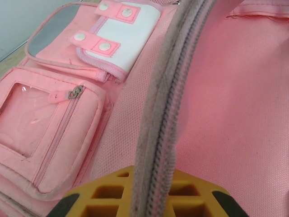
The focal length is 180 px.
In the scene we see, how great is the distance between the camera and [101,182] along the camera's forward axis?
73 mm

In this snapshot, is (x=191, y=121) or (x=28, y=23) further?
(x=28, y=23)

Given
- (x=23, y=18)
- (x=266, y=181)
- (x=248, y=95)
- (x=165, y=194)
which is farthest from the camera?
(x=23, y=18)

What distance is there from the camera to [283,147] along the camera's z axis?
114 mm

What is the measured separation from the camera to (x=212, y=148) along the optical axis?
0.421ft

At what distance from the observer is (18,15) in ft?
1.473

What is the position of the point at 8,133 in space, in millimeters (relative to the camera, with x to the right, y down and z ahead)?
(-148, 29, 193)

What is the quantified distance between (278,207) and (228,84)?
89 mm

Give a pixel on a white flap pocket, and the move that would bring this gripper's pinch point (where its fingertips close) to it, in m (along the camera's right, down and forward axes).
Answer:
[121, 31], offset (-0.024, -0.118, 0.102)

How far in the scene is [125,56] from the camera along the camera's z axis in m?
0.180

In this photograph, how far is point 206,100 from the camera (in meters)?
0.144

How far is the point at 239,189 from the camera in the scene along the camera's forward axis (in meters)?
0.112

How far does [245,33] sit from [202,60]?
47 mm

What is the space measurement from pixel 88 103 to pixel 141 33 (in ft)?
0.307

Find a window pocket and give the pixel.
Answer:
(27, 117)

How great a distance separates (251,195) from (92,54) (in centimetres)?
18.7

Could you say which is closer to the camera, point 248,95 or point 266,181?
point 266,181

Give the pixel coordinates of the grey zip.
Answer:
(158, 113)

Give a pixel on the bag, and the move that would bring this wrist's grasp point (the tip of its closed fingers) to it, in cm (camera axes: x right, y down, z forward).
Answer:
[226,90], offset (6.8, -4.8, 5.0)

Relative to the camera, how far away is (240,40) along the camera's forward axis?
15.7 centimetres

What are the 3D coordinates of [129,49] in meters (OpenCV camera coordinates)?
(-0.014, -0.060, 0.183)
